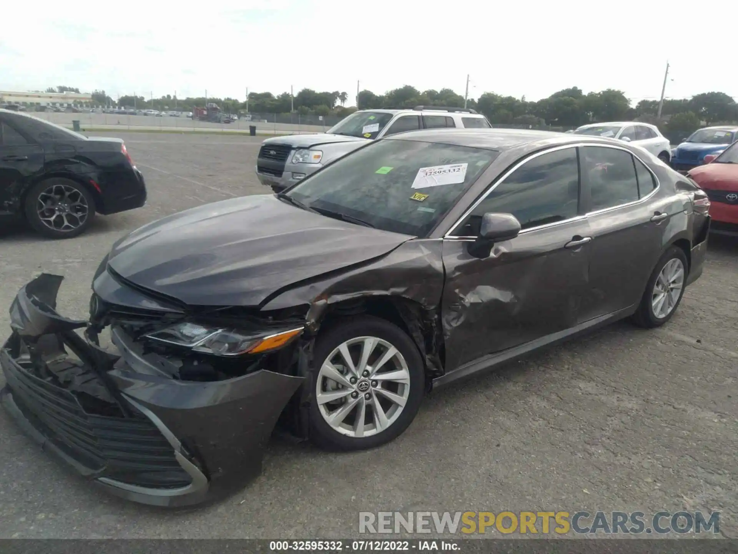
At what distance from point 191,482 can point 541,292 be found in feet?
7.67

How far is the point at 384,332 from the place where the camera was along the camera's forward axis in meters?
3.00

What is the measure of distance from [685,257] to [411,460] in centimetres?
342

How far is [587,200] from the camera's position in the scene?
4043mm

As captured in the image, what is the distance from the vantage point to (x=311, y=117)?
53219mm

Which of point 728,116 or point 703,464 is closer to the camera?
point 703,464

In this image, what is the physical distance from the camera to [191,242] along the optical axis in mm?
3129

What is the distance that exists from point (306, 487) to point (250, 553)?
47 cm

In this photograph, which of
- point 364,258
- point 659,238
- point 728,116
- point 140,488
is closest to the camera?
point 140,488

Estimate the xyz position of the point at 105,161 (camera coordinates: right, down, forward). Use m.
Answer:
(-3.25, -1.42, 7.18)

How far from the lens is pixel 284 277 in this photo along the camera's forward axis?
2.74m

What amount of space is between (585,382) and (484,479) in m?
1.46

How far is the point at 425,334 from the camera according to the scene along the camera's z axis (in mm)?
3227

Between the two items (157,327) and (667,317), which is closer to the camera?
(157,327)

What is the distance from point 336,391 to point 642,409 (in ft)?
6.76

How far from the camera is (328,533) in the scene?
2.50m

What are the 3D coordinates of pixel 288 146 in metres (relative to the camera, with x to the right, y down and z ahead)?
(-1.41, -2.29, 10.21)

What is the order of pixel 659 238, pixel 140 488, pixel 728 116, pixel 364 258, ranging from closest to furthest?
pixel 140 488 < pixel 364 258 < pixel 659 238 < pixel 728 116

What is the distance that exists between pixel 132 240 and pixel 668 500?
3.17 m

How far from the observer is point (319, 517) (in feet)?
8.48

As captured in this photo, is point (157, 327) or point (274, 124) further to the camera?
point (274, 124)

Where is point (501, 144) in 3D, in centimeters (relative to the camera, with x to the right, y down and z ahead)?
(87, -87, 383)

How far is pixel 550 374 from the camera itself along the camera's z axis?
13.5ft
